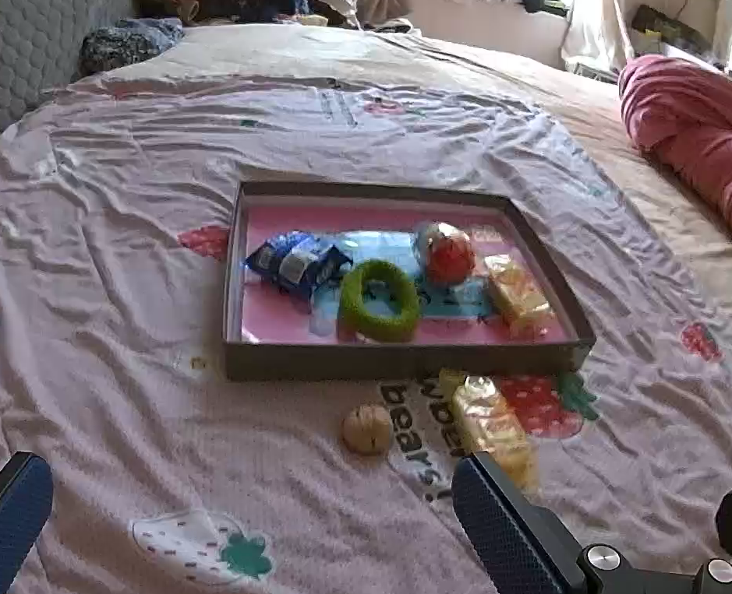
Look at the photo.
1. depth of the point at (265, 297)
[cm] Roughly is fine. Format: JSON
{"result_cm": 39}
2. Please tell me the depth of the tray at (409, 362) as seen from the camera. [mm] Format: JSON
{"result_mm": 348}
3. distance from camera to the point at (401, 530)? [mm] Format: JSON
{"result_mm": 256}
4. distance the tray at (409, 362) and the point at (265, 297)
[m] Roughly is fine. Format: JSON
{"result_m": 0.13}
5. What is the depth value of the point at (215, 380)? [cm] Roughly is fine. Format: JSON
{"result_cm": 33}
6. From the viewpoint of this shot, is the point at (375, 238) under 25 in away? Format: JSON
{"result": true}
